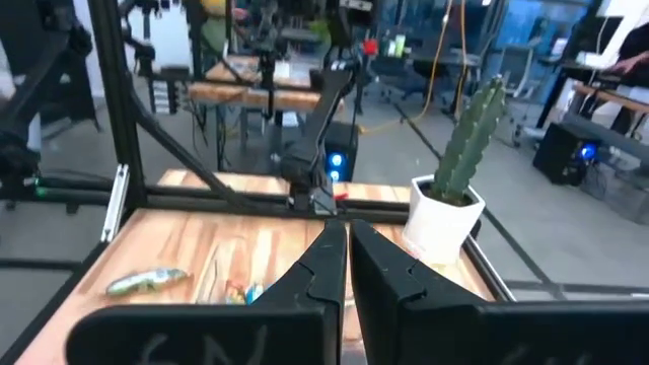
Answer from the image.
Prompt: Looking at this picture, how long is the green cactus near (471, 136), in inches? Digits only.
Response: 9.4

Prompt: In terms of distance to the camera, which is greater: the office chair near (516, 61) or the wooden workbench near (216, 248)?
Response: office chair

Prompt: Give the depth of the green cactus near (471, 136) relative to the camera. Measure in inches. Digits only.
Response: 22.3

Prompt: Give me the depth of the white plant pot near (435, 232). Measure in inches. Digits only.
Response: 25.2

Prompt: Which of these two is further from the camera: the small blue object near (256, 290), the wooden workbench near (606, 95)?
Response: wooden workbench

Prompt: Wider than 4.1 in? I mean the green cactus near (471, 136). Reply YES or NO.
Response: NO

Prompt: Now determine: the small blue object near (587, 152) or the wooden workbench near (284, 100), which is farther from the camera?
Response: small blue object

